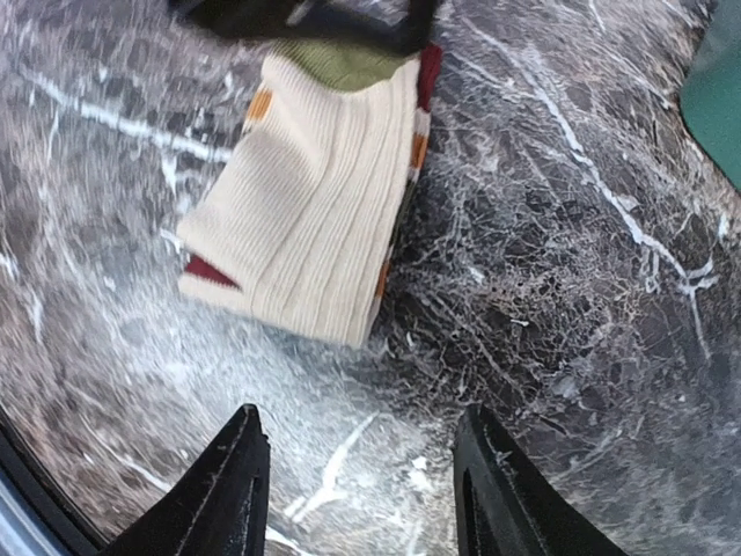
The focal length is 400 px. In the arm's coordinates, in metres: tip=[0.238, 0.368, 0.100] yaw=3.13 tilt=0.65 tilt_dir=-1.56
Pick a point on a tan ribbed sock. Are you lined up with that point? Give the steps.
Tan ribbed sock: at (294, 220)
Where the gripper would land if lowered straight down: (368, 358)
Offset right in the picture ≈ -0.028 m
Offset up in the picture ≈ 0.056 m
Picture right, in the arm's axes = (cos(yaw), sin(yaw)) = (cos(3.13), sin(3.13)) = (-1.000, 0.012)
Picture up, in the arm's axes = (-sin(yaw), cos(yaw)) = (-0.012, -1.000)
Move = offset right · picture right + offset up · picture up = -0.028 · (-1.000, 0.012) + 0.056 · (-0.012, -1.000) = (0.027, -0.056) m
Target = tip + move = (0.238, 0.368) + (0.027, -0.056) = (0.265, 0.312) m
Length of the move = √(0.027² + (-0.056)²) = 0.062 m
Lined up (within 0.02 m)? 0.062 ≥ 0.02, so no
